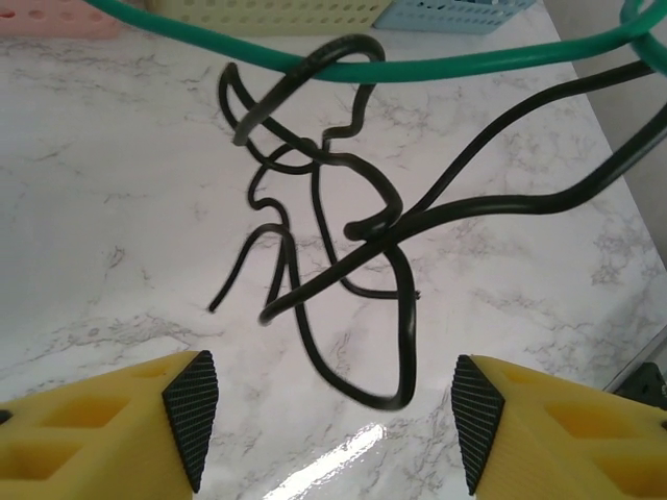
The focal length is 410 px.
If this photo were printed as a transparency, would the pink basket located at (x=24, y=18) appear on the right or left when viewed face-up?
Left.
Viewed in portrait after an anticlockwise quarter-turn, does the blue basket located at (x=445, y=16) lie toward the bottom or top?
Top.
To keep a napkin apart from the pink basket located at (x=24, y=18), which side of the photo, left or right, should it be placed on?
Right.
